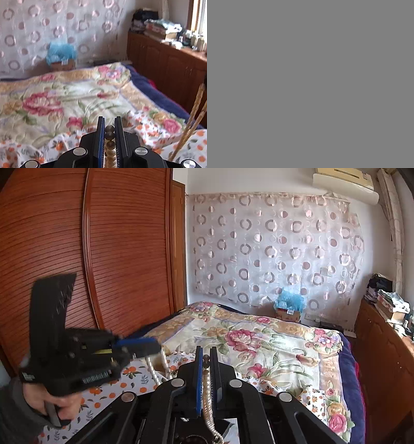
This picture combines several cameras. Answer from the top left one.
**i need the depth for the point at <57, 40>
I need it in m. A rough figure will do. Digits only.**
1.9

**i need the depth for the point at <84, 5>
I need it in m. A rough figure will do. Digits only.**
1.7

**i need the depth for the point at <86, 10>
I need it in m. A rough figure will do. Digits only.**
1.8

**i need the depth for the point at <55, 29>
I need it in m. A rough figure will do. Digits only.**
1.8

